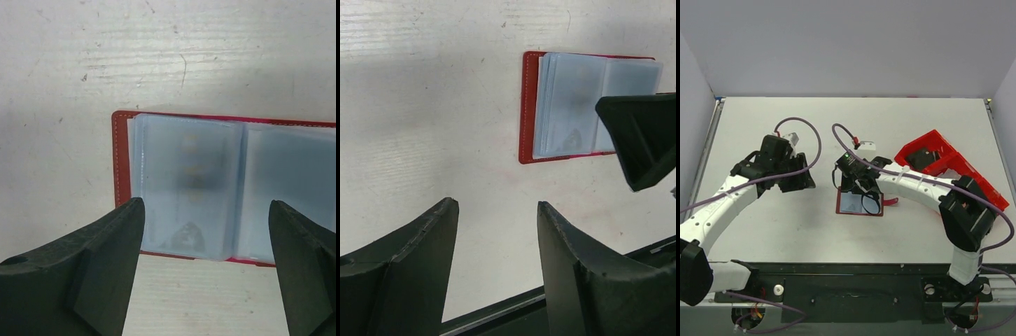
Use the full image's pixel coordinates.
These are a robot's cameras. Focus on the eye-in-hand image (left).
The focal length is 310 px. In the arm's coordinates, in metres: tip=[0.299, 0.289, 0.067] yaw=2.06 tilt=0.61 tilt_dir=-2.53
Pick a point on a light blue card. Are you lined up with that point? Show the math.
Light blue card: at (187, 185)
Going straight down, the gripper lands at: (213, 176)
Offset right in the image ~ -0.016 m
Offset up in the image ~ -0.006 m
Image right, in the arm's axes = (cos(yaw), sin(yaw)) = (cos(2.06), sin(2.06)) = (-0.470, 0.883)
Image up, in the arm's axes = (-sin(yaw), cos(yaw)) = (-0.883, -0.470)
Move = offset right * image right + offset up * image up = -0.016 * (-0.470, 0.883) + (-0.006) * (-0.883, -0.470) = (0.013, -0.011) m
Goal = tip + move = (0.299, 0.289) + (0.013, -0.011) = (0.312, 0.278) m
Length of the move = sqrt(0.013**2 + (-0.011)**2) = 0.017 m
Lined up (within 0.02 m)? 0.017 < 0.02, so yes
